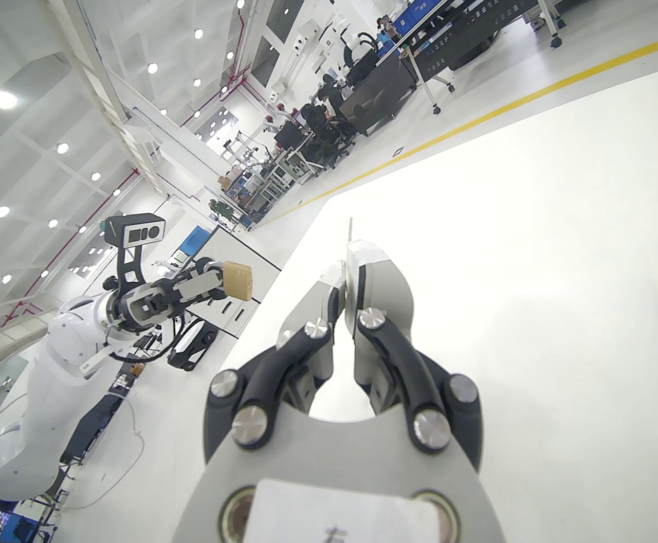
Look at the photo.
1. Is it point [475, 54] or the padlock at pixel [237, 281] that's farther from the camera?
Point [475, 54] is deeper.
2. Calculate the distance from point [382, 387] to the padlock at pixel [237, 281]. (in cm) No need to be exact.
Looks like 24 cm.
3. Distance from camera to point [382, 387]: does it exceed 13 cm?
No
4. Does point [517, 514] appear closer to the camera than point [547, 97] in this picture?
Yes
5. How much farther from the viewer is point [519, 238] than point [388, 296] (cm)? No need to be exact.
Just about 12 cm.
